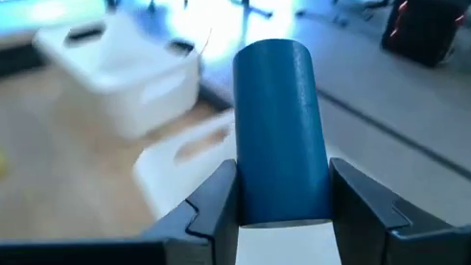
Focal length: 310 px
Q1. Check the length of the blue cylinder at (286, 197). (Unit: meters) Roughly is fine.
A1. About 0.06 m.

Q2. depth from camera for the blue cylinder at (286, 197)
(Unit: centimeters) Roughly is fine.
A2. About 9 cm.

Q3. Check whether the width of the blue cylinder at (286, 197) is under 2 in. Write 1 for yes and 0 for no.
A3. 1

